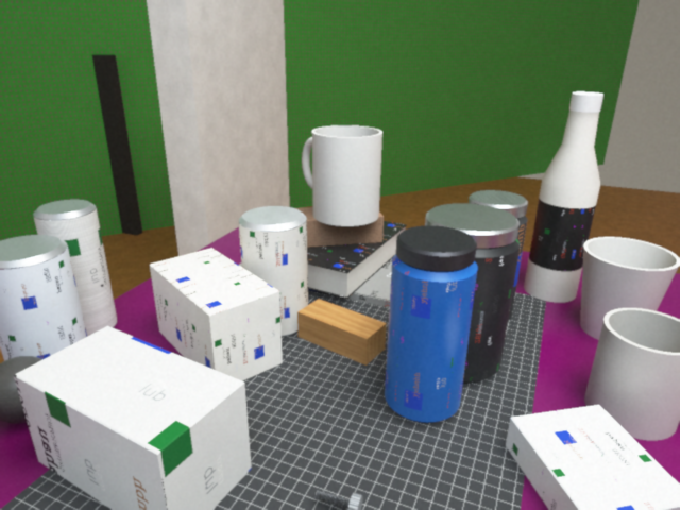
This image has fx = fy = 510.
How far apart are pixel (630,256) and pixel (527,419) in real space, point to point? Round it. Approximately 27cm
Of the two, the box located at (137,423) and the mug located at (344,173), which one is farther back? The mug
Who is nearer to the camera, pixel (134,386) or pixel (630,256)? Pixel (134,386)
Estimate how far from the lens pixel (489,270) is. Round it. Approximately 40cm
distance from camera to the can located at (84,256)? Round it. Approximately 48cm
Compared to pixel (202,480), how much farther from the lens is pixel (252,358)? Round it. Approximately 14cm
